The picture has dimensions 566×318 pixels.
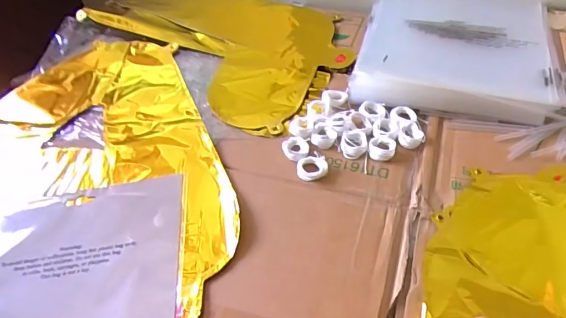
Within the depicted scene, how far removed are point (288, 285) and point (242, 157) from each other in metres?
0.151

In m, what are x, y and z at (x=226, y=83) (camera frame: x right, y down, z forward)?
(-0.068, -0.091, 0.536)

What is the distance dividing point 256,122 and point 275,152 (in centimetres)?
5.7

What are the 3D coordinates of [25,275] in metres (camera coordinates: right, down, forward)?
(-0.226, 0.102, 0.404)

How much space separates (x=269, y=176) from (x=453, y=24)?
31.2 cm

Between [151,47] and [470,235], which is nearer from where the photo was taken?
[470,235]

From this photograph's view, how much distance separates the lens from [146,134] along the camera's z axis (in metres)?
0.507

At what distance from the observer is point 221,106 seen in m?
0.512

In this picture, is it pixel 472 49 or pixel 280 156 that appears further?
pixel 472 49

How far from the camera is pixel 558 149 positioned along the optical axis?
0.413 metres

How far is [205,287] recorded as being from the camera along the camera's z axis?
1.202ft

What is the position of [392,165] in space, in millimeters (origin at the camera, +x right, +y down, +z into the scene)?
(109, 7, 428)

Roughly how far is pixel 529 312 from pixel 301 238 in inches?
7.30

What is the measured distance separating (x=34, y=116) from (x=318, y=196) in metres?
0.454

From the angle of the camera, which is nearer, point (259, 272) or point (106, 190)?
point (259, 272)

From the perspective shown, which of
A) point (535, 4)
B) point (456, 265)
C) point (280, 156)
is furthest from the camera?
point (535, 4)

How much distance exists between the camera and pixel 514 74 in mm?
455

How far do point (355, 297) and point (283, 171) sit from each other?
142 mm

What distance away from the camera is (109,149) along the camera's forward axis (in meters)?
0.495

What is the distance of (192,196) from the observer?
16.68 inches

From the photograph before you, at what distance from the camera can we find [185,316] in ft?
1.145

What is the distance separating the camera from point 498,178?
39.6 centimetres

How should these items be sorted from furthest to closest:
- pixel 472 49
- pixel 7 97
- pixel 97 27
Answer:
pixel 97 27 → pixel 7 97 → pixel 472 49
